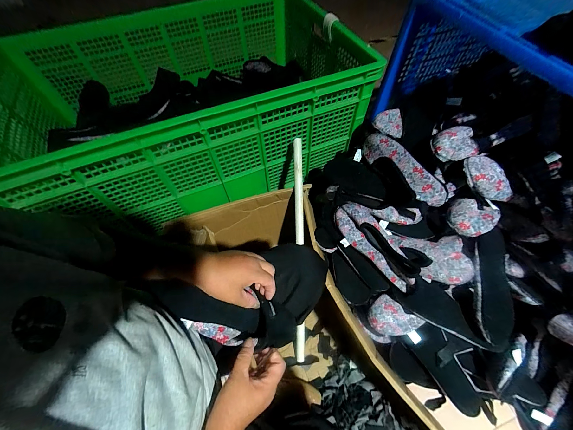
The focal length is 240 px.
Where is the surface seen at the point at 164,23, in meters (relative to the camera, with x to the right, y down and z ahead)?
(-0.438, -0.689, 0.874)

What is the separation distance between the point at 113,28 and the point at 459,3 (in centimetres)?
106.9

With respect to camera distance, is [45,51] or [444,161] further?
[45,51]

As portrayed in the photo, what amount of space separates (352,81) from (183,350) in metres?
0.70

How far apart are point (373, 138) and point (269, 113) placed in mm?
286

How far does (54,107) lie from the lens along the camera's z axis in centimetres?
93.8

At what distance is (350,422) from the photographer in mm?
608

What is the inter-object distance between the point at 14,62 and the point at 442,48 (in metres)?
1.37

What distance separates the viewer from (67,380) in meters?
0.19

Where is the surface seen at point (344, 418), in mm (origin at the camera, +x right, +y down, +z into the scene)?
(146, 517, 616)

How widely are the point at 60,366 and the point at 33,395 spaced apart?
0.03m

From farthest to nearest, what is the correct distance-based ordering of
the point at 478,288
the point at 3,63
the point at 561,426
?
the point at 3,63
the point at 561,426
the point at 478,288

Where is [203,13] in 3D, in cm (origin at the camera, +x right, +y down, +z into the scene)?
(-30.8, -74.4, 89.7)

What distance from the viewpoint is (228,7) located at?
2.961 ft

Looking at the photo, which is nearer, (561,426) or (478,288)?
(478,288)

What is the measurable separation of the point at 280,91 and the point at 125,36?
0.73 meters

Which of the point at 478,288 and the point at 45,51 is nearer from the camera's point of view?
the point at 478,288

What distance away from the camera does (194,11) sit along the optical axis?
877mm

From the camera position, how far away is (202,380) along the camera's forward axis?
35.1 cm

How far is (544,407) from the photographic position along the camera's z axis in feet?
2.01

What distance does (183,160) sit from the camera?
625 mm

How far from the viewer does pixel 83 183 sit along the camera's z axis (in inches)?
22.10

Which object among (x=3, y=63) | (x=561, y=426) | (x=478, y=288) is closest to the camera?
(x=478, y=288)
